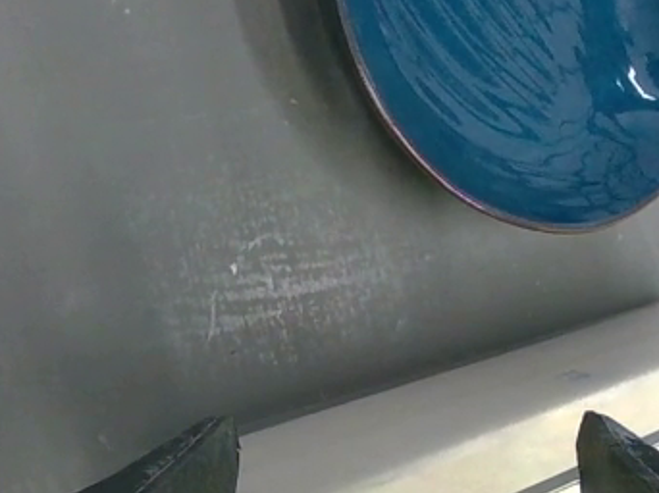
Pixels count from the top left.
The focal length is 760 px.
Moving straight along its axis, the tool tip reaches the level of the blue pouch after 15.6 cm.
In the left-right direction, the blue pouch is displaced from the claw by 3.6 cm to the right.
